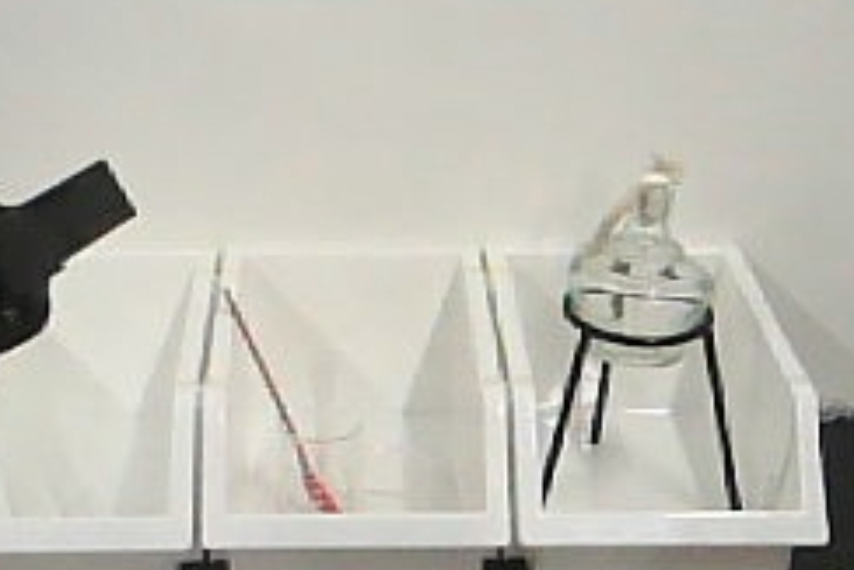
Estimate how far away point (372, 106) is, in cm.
100.8
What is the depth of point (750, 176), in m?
1.02
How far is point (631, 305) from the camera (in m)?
0.94
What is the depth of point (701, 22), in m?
0.98
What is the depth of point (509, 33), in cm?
97.9
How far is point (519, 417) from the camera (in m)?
0.87
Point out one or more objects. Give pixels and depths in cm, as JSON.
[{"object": "black wire tripod stand", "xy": [701, 337], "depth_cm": 99.7}, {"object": "glass alcohol lamp", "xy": [642, 298], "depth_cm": 93.6}, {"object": "small beaker in bin", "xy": [337, 445], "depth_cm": 102.0}]
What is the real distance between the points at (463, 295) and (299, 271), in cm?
10.0
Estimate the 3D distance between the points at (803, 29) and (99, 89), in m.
0.41
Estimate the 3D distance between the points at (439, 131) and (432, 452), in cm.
19.1
